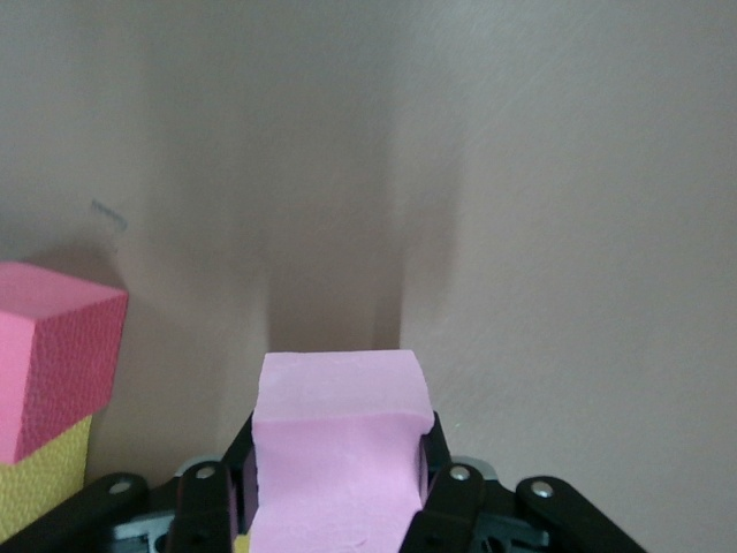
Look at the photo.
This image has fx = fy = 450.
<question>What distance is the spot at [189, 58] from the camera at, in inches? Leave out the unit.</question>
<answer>7.9</answer>
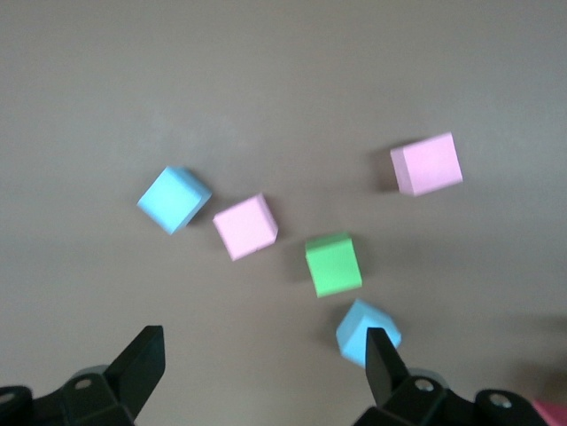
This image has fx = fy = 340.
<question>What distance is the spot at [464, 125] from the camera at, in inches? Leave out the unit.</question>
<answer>18.5</answer>
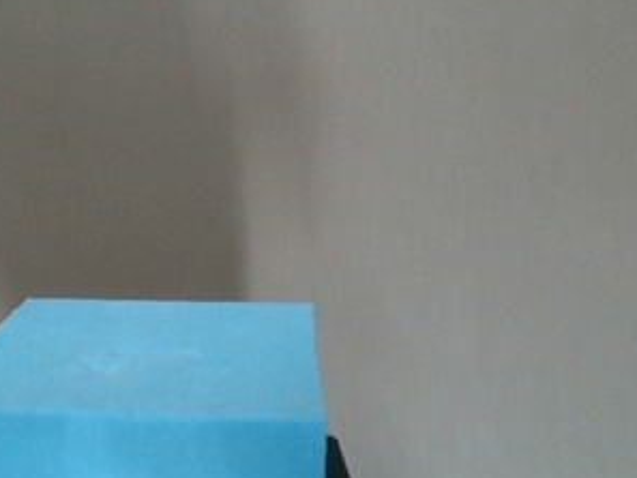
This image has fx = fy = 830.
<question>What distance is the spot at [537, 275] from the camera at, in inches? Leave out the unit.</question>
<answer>9.2</answer>
